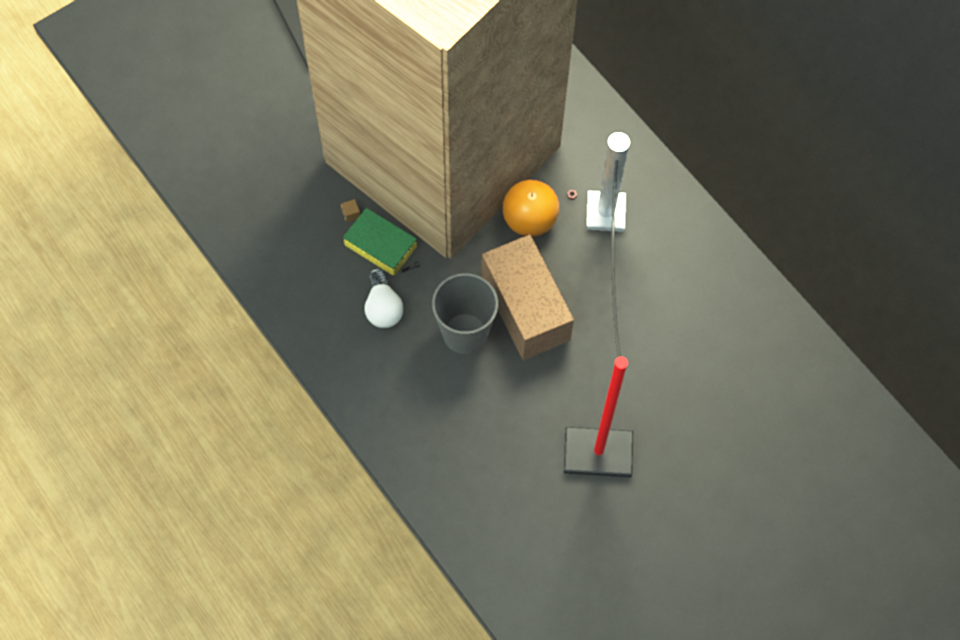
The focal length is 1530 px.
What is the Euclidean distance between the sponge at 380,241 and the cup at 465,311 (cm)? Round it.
Approx. 17 cm.
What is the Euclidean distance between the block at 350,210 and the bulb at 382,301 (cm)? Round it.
Approx. 17 cm.
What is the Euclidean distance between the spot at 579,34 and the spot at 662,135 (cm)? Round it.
Approx. 26 cm.
